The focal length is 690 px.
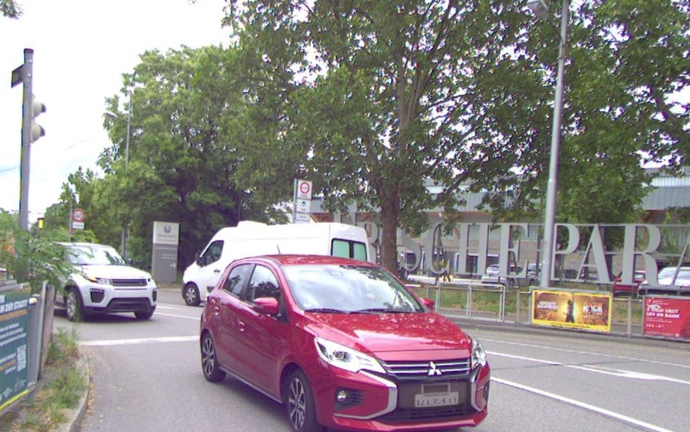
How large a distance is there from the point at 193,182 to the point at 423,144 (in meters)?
16.2

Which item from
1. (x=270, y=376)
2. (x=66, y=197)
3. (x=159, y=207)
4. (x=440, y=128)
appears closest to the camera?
(x=270, y=376)

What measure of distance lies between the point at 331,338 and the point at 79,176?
45.0 metres

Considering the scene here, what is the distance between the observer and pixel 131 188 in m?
34.0

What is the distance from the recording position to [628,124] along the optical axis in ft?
78.8

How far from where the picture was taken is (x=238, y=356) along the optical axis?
23.0 feet

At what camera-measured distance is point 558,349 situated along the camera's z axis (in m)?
12.5

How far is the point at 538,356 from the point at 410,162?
53.3 ft

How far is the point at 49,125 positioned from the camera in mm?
7595

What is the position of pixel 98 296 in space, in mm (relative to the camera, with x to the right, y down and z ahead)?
(-4913, 1524, 13274)

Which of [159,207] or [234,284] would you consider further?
[159,207]

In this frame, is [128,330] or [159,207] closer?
[128,330]

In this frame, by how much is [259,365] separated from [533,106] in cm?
2123

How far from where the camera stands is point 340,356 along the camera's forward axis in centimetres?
551

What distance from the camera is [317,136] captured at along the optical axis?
79.6ft

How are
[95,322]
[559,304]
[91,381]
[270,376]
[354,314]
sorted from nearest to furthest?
[354,314], [270,376], [91,381], [95,322], [559,304]

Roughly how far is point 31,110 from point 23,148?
0.46 meters

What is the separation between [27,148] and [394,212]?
2320 centimetres

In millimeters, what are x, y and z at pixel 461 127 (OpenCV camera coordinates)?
(4027, -3033, 26513)

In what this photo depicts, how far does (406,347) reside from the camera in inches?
216

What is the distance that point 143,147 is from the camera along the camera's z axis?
122 ft

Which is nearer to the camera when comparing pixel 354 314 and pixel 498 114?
pixel 354 314

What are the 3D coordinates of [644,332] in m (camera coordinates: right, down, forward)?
(6.85, 2.68, 17.63)
